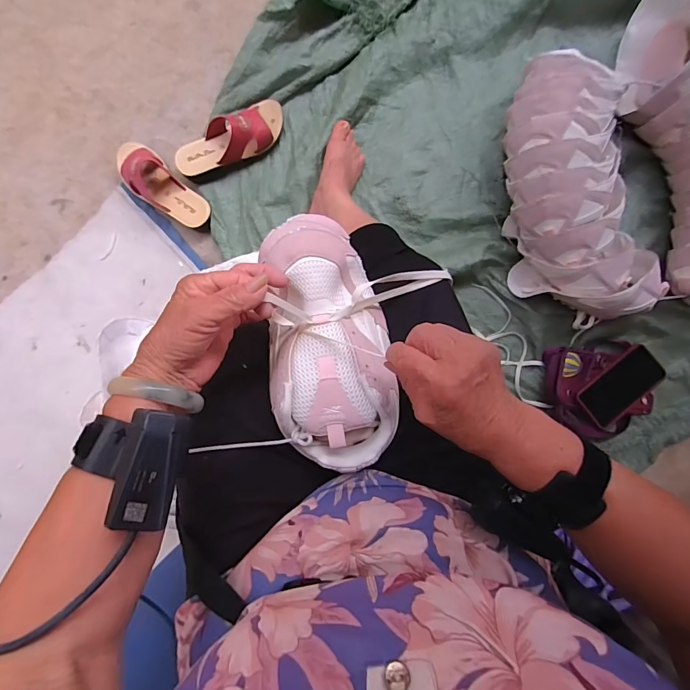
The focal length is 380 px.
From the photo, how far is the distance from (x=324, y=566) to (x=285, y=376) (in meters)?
0.157

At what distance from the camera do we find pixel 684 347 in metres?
0.749

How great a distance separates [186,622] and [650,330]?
0.869 meters

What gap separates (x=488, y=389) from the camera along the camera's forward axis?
0.915 ft

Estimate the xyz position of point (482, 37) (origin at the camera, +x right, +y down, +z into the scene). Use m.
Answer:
(0.264, -0.591, 0.739)

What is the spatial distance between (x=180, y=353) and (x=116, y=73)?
0.855 metres

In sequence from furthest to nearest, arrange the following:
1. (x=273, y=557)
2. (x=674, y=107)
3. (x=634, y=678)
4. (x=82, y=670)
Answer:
(x=674, y=107)
(x=273, y=557)
(x=82, y=670)
(x=634, y=678)

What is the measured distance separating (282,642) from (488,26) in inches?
38.52

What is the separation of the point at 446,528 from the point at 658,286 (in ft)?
2.040

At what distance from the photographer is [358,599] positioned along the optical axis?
23.6 centimetres

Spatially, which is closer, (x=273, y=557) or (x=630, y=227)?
(x=273, y=557)

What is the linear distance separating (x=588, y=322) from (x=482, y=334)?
184mm

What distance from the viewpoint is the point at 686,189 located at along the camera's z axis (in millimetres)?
681

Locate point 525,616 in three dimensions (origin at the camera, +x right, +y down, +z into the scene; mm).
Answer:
(99, 149, 211)

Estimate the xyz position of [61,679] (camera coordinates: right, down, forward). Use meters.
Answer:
(-0.153, 0.181, 0.208)

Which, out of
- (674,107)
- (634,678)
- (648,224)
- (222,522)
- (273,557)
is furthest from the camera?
(648,224)

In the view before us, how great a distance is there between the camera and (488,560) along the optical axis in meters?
0.305

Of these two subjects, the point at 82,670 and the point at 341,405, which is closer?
the point at 82,670

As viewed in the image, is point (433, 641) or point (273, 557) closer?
point (433, 641)

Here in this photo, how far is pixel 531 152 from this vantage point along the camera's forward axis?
2.067ft

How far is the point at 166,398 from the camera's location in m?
0.268

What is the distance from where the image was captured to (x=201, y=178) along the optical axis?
765mm

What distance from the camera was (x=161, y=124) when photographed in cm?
79.9
